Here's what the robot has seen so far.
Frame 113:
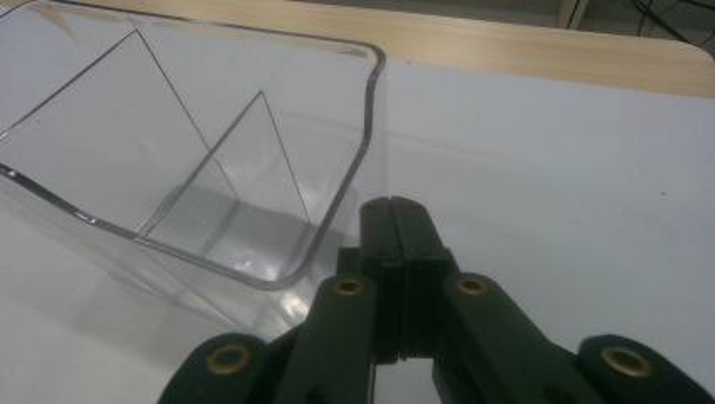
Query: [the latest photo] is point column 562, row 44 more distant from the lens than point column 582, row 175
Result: yes
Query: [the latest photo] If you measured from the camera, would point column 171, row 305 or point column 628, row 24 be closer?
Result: point column 171, row 305
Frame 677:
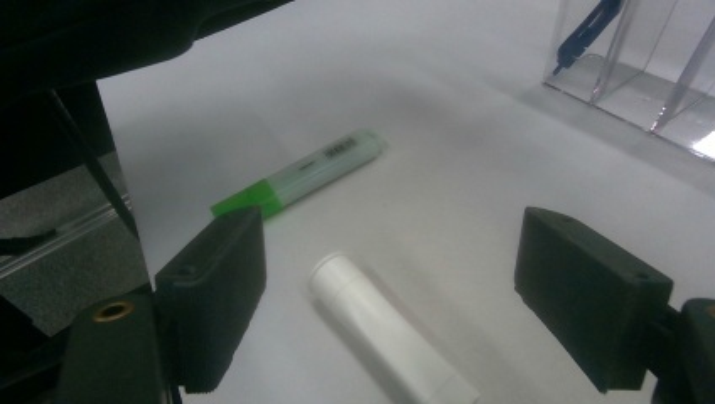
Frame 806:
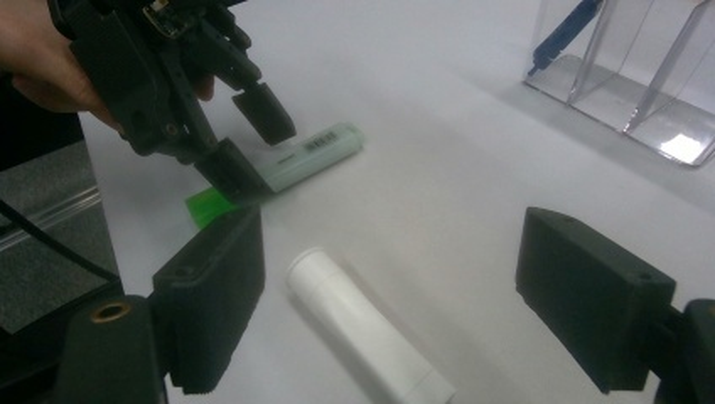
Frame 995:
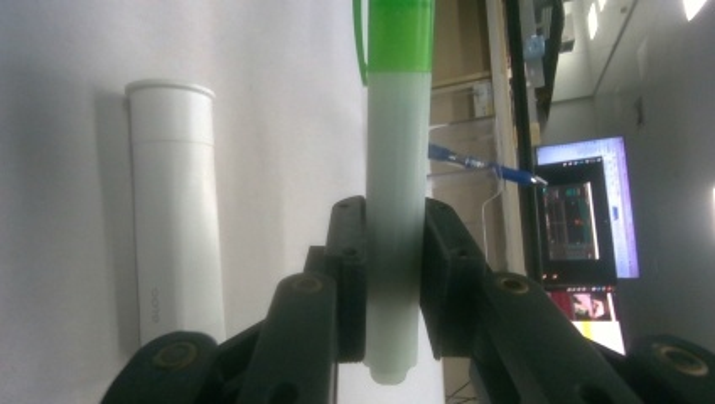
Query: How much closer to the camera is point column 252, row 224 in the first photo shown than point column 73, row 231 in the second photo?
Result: 107.2 centimetres
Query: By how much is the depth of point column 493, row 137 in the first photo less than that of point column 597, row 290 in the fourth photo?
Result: 196.8 centimetres
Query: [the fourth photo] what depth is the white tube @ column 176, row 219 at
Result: about 10.9 centimetres
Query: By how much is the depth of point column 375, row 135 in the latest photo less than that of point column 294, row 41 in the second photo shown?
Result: 31.0 centimetres
